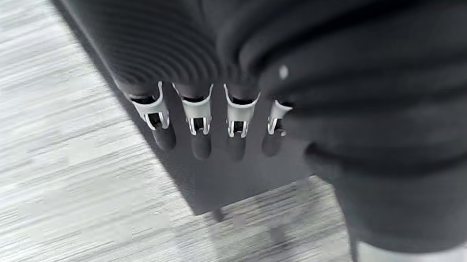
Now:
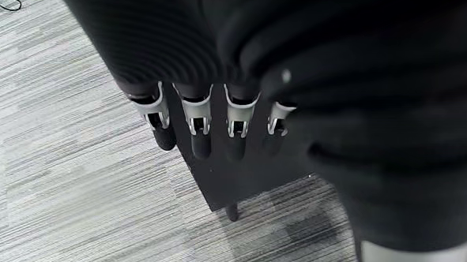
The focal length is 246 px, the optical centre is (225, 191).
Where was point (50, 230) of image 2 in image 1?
[30, 222]
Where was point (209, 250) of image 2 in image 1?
[193, 249]
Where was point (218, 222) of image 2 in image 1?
[203, 222]
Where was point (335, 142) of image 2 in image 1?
on the gripper
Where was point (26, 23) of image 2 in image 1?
[10, 1]
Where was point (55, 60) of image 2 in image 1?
[41, 43]
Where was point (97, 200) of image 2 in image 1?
[81, 193]
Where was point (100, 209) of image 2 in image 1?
[84, 203]
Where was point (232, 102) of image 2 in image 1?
on the gripper
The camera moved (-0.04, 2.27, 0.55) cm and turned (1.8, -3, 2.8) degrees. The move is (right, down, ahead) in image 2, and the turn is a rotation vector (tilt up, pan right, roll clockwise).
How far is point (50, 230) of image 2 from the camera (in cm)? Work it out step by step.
Same point in image 1: (30, 222)
Lens distortion: small
Without the rotation = (30, 222) rotated by (-1.8, 3, -2.8) degrees = (51, 237)
Shift in y = 237 − 230 = 7 px, too small to triangulate
Estimated depth ≈ 67.1 cm
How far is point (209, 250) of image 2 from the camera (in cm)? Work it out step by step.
Same point in image 1: (193, 249)
Lens distortion: small
Without the rotation = (193, 249) rotated by (-1.8, 3, -2.8) degrees = (209, 258)
Shift in y = 258 − 250 = 8 px, too small to triangulate
Estimated depth ≈ 61.9 cm
